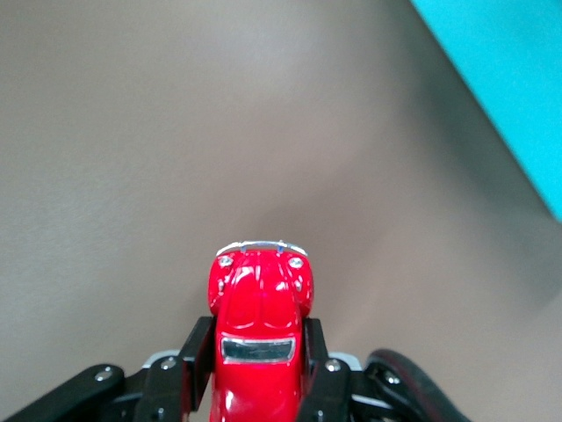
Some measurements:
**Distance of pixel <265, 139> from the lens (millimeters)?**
approx. 218 mm

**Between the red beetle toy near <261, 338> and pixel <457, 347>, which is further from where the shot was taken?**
pixel <457, 347>

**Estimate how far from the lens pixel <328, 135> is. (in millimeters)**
approx. 224 mm

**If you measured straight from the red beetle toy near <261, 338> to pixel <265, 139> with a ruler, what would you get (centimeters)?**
approx. 13.0 cm

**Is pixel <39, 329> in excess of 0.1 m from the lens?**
yes

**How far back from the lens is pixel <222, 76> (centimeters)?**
approx. 20.8 cm

